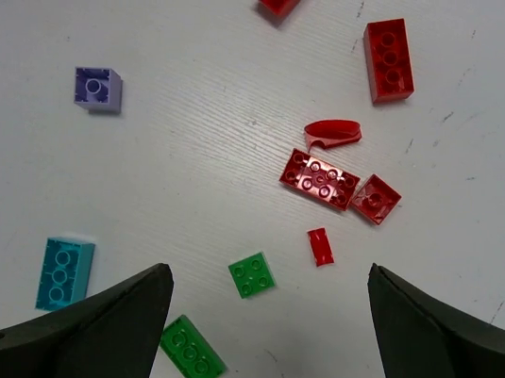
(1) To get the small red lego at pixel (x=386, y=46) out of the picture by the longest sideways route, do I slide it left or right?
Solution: left
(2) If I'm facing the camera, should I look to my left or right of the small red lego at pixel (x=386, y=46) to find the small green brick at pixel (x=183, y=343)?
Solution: right
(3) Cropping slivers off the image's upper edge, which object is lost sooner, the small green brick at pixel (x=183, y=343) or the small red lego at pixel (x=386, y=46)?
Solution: the small red lego
